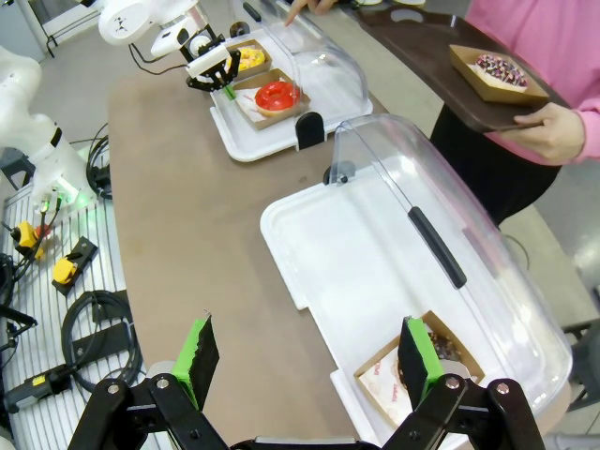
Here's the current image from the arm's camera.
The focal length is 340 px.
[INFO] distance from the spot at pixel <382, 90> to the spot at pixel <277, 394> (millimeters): 1994
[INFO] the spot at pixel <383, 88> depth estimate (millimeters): 1995
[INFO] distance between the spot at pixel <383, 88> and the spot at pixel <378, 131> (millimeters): 1829
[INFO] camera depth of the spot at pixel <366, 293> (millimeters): 492
